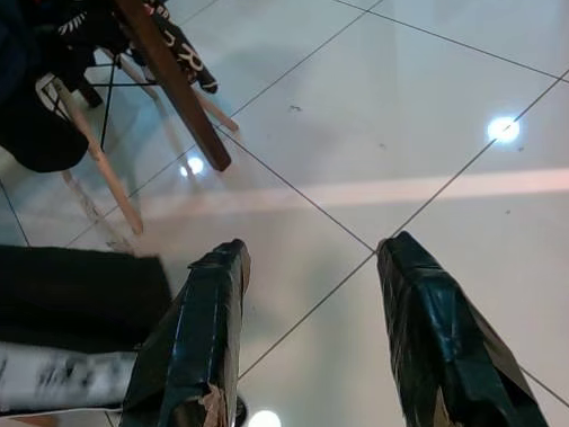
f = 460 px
**Question:** Estimate depth: the spot at pixel (523,175). (in millimetres) Roughly is fine.
**Answer:** It's 883 millimetres away.

**Question:** For this photo, is the spot at pixel (445,149) or the spot at pixel (287,101) closer to the camera?
**Answer:** Going with the spot at pixel (445,149).

**Question:** How far does the spot at pixel (536,229) lie from the point of view of this shot? (in millimetres) Roughly is fine.
**Answer:** About 828 millimetres from the camera.

**Question:** how far between the spot at pixel (523,175) and the spot at pixel (287,101)
(in millimetres) Roughly is fine.
**Answer:** Straight line: 565 millimetres.

**Question:** I'm trying to figure out if the spot at pixel (185,194) or the spot at pixel (398,220) is closer to the camera. Which?
**Answer:** The nearer one is the spot at pixel (398,220).

**Question:** Report the depth value at the spot at pixel (119,18). (in millimetres) Roughly is fine.
**Answer:** Estimated at 773 millimetres.

